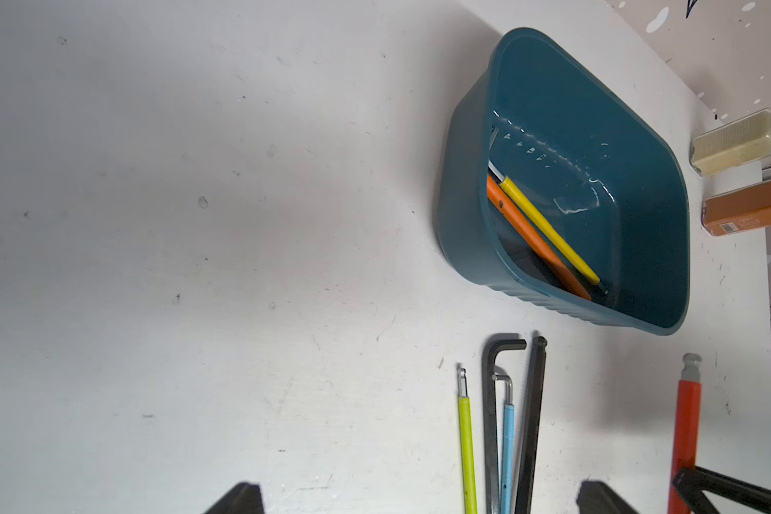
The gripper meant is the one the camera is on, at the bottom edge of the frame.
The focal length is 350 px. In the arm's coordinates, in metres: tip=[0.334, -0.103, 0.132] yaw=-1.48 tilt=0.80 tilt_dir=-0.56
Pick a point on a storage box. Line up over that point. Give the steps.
Storage box: pixel (463, 227)
Where the gripper would land: (308, 421)
Gap right in the image ~ 0.078 m
Gap up in the image ~ 0.106 m
Image right, in the arm's axes = (cos(yaw), sin(yaw)) = (cos(-1.48), sin(-1.48)) = (0.091, -0.996)
Image up, in the arm's axes = (-sin(yaw), cos(yaw)) = (0.996, 0.091)
Move = gap right * image right + gap up * image up = 0.078 * (0.091, -0.996) + 0.106 * (0.996, 0.091) = (0.113, -0.068) m
Goal = tip + move = (0.334, -0.103) + (0.113, -0.068) = (0.447, -0.171) m
Distance to move = sqrt(0.113**2 + (-0.068)**2) = 0.132 m
Lined up to begin with (within 0.02 m)? 0.132 >= 0.02, so no
